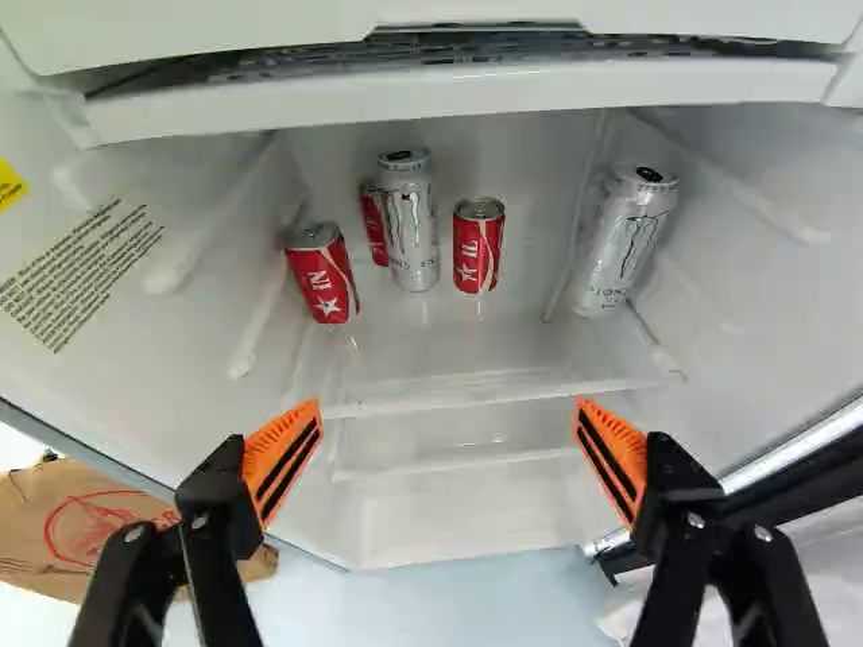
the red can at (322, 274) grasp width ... 5.6 cm
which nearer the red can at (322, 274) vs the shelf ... the red can
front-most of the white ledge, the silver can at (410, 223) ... the white ledge
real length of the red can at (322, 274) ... 10.9 cm
